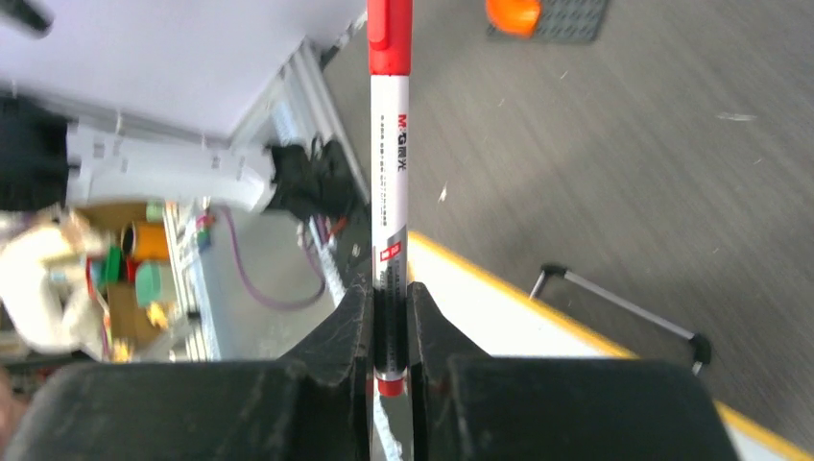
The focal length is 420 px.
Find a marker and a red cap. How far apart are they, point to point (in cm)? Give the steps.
Marker: at (388, 321), depth ≈ 12.4 cm
Red cap: at (394, 23), depth ≈ 10.0 cm
Gap in the image plane ≈ 7.7 cm
Depth gap = 12.4 - 10.0 = 2.4 cm
Distance = sqrt(gap in the image plane^2 + depth gap^2) = sqrt(7.7^2 + 2.4^2) = 8.1 cm
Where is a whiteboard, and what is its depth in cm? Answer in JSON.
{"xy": [174, 61], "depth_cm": 66.6}
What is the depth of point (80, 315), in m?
2.641
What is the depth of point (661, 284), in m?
0.370
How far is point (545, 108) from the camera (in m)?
0.449
